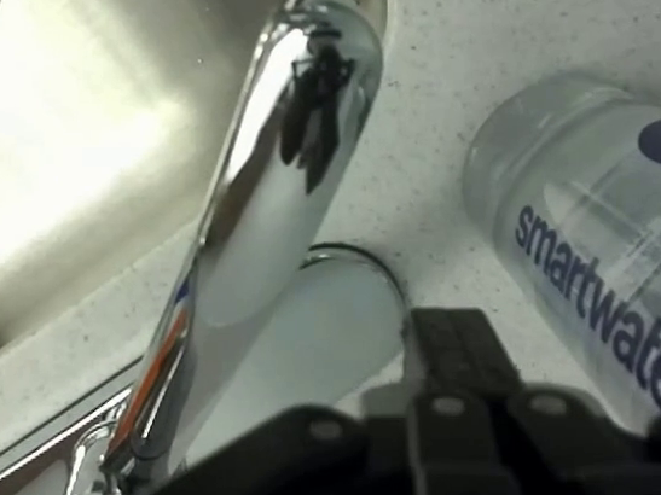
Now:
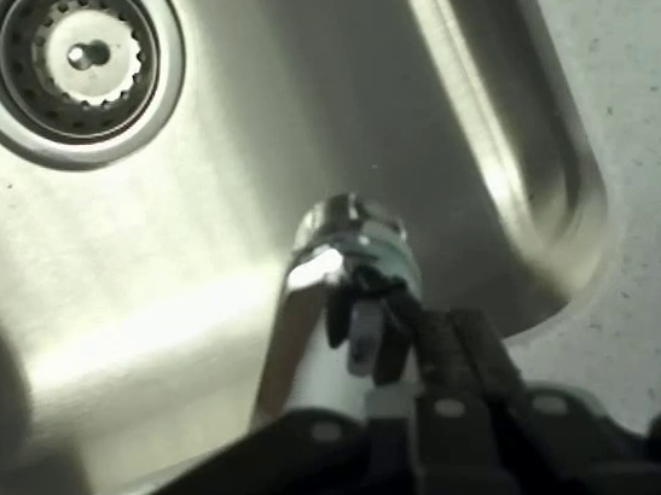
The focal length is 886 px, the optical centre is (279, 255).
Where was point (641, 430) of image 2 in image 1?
[462, 174]
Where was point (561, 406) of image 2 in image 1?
on the gripper
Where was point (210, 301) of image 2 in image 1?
[86, 178]
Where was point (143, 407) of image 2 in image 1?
[46, 293]
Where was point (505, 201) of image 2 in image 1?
hidden
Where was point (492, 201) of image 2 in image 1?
hidden
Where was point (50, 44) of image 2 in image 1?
out of view
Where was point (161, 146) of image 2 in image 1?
out of view
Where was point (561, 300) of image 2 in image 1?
hidden
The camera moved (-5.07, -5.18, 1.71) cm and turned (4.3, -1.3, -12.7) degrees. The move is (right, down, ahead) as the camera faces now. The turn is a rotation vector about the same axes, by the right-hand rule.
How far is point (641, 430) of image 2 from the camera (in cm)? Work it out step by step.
Same point in image 1: (462, 174)
Lens distortion: small
With the camera's turn undone = (462, 174) rotated by (-4.3, 1.3, 12.7) degrees = (489, 284)
Parallax in x = 489 - 641 = -152 px
Pixels from centre = 489 - 279 = 210 px
Depth = (focal length × move right - pixels from centre × move ahead) / parallax = (886 × (-5.07) - 210 × 1.71) / (-152) = (-4492.02 - 359.1) / (-152) = -4851.12 / (-152) = 31.9 cm
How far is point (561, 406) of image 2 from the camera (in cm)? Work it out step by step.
Same point in image 1: it moves with the camera, so can't triangulate
Depth by eye ≈ 12.7 cm
